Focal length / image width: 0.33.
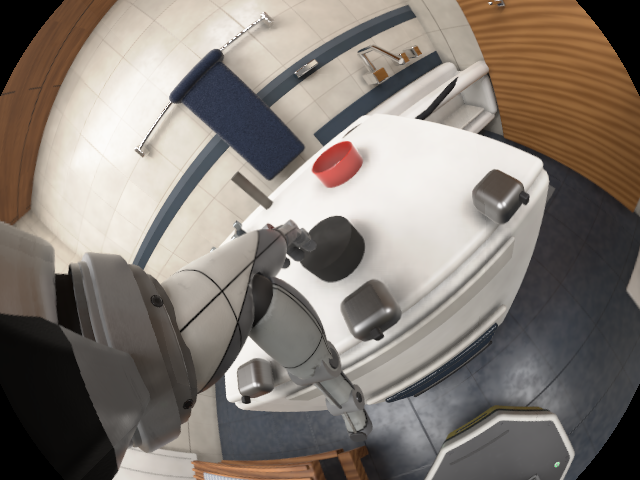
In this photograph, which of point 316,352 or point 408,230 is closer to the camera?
point 316,352

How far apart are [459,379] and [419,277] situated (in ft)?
2.884

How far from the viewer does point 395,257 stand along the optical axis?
0.231m

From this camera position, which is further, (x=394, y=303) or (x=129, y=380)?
(x=394, y=303)

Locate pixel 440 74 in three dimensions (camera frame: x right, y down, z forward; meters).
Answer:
(0.840, -1.154, 0.980)

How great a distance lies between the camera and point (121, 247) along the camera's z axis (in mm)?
1190

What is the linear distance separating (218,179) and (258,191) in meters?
0.874

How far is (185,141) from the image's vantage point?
1004mm

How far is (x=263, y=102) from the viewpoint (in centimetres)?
94.3

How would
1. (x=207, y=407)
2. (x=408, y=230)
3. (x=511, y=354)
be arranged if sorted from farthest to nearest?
(x=207, y=407) → (x=511, y=354) → (x=408, y=230)

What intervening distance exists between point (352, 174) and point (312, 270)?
0.708 feet

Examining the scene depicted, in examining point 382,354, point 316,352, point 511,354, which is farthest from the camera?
point 511,354

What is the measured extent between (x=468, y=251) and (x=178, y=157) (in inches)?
56.84

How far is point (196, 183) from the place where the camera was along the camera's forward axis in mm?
1169

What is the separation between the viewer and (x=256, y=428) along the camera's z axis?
3.431 feet

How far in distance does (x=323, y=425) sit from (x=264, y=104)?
179.0 cm

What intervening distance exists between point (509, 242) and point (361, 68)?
4.568ft

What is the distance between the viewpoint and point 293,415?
0.990 meters

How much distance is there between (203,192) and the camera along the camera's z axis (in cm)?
122.2

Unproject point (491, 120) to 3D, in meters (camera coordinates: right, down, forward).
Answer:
(1.354, -0.944, 1.085)

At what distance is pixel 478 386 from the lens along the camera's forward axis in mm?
560

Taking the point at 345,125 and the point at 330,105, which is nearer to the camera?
the point at 330,105

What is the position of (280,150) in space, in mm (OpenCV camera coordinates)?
(-225, -509, 1116)
